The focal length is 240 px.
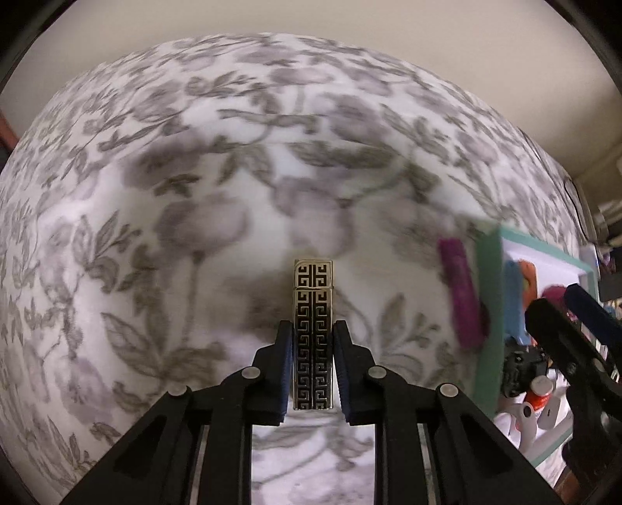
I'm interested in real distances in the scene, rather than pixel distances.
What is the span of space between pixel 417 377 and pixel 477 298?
78 mm

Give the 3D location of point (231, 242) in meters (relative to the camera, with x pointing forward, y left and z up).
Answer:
(0.139, 0.047, 0.015)

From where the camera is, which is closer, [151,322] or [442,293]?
[151,322]

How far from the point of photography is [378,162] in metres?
0.16

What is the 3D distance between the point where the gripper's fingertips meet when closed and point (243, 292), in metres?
0.04

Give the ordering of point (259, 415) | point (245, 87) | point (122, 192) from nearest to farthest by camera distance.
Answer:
point (259, 415) → point (122, 192) → point (245, 87)

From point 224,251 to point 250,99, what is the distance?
0.481 ft

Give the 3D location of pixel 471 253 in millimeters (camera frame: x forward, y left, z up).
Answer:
(159, -129, 11)

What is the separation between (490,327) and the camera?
0.420 feet

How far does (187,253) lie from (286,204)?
70 millimetres

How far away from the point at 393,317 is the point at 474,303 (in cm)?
6.5

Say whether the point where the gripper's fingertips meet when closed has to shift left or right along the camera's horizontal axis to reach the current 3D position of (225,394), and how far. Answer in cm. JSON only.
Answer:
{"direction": "left", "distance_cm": 2.8}

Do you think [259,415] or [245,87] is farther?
[245,87]

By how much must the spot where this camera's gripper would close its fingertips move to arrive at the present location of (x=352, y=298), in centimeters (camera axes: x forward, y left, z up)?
(0.8, -2.5, 1.6)

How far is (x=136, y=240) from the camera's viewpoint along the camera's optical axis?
0.13 m

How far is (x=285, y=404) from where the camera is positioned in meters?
0.07

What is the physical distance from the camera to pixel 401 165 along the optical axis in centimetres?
16.0

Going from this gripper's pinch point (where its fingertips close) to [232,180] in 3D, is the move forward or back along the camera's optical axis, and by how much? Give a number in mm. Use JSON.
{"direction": "forward", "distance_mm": 19}

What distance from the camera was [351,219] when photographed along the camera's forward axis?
15.2 centimetres

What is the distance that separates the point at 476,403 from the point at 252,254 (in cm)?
19.0

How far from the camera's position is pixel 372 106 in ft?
0.61

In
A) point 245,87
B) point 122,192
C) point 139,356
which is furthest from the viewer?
point 245,87

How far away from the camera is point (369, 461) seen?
113mm

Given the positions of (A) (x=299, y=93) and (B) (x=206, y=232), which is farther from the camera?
(A) (x=299, y=93)

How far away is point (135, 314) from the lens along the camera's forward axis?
120 millimetres

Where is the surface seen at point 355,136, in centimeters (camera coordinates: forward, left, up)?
(17.0, -3.7, 10.5)

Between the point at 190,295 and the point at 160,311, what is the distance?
23 millimetres
